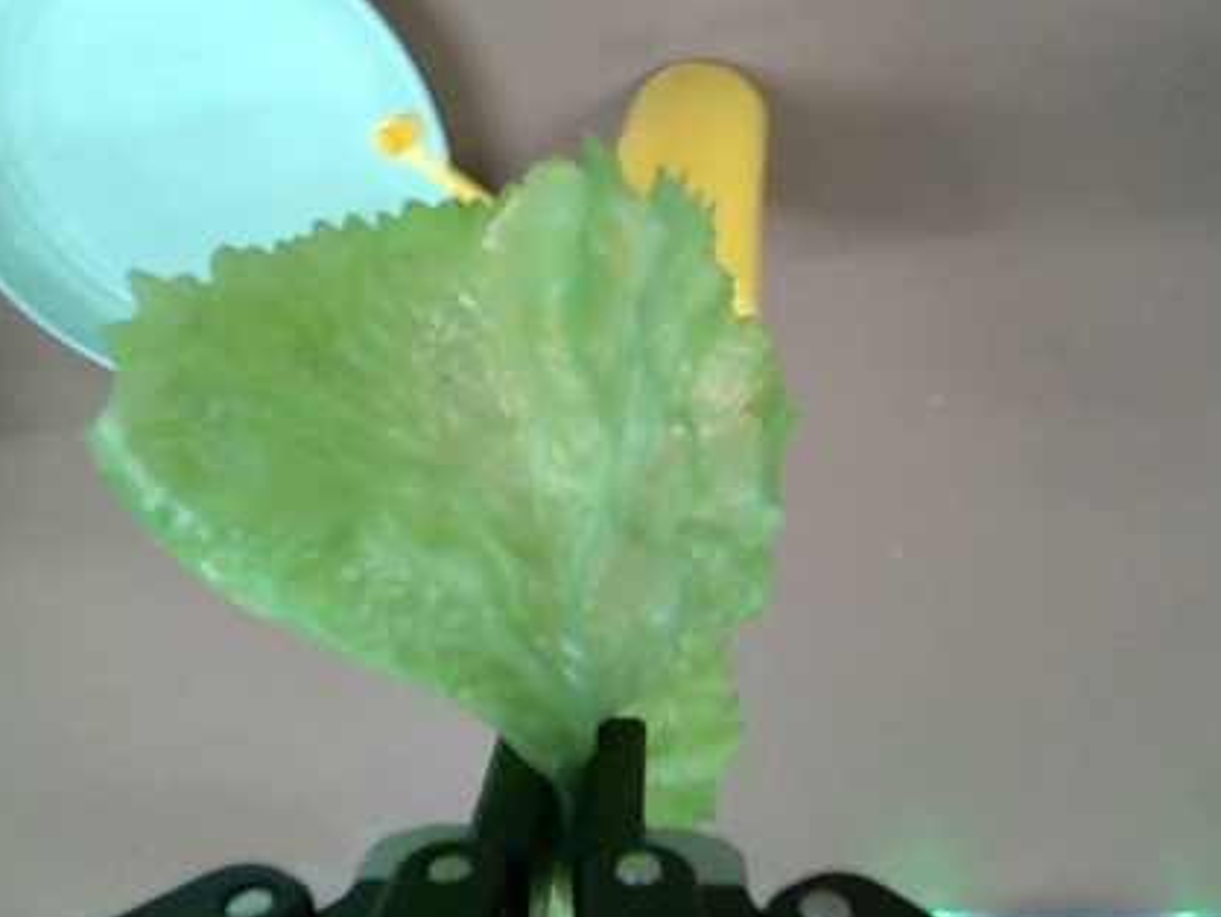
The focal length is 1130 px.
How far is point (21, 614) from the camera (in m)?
0.584
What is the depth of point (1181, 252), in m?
0.398
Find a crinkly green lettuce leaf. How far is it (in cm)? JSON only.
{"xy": [465, 442], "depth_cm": 14.3}
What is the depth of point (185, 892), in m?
0.111
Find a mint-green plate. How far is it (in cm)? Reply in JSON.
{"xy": [141, 80], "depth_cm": 40.1}
